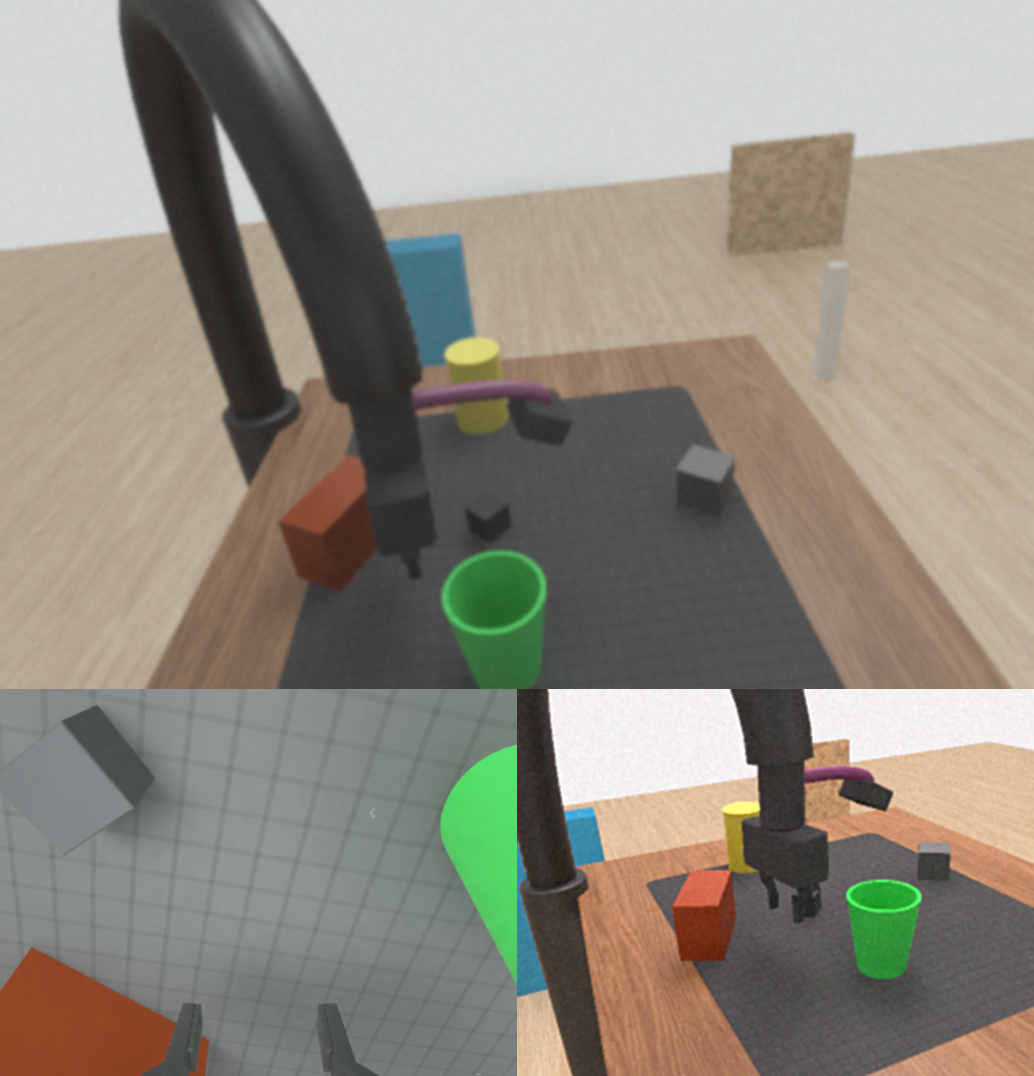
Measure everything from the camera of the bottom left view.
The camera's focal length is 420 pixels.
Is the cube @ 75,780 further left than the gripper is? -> Yes
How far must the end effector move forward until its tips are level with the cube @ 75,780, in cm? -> 1.2 centimeters
